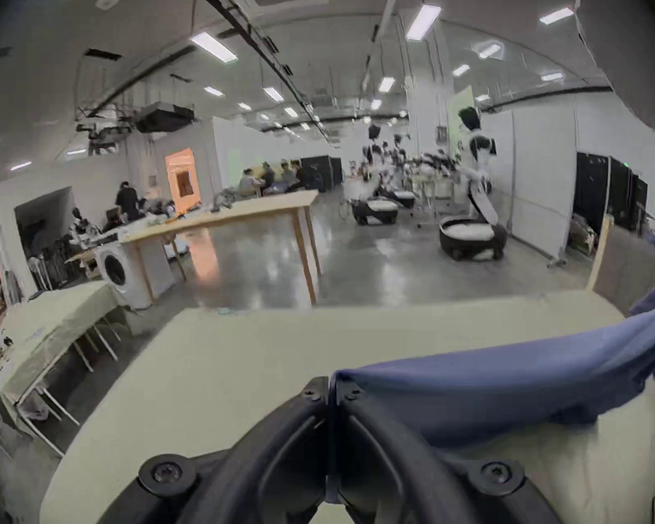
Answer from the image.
### depth from camera for the spot at pixel (212, 140)
I need it in centimeters.
Depth: 525.4 centimeters.

### Which sits further from the lens, the spot at pixel (214, 140) or the spot at pixel (376, 336)?
The farther one is the spot at pixel (214, 140).

### Is the spot at pixel (179, 356) more remote from the camera than the spot at pixel (162, 393)?
yes

### how far is it the spot at pixel (214, 140) to the spot at pixel (212, 140)
I need it in centimeters.
roughly 6.7 centimeters

